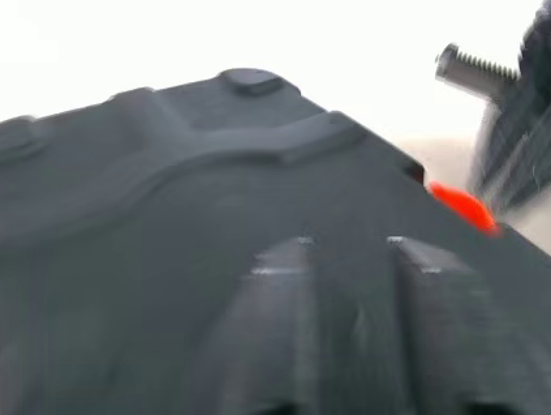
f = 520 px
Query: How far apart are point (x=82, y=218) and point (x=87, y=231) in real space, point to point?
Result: 0.5cm
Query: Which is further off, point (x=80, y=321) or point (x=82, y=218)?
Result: point (x=82, y=218)
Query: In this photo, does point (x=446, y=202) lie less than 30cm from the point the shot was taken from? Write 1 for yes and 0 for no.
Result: 1
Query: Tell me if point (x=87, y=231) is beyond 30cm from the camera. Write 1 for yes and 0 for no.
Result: 0
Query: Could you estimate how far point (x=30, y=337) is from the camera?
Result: 10.6cm
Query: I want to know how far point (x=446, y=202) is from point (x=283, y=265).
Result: 7.6cm
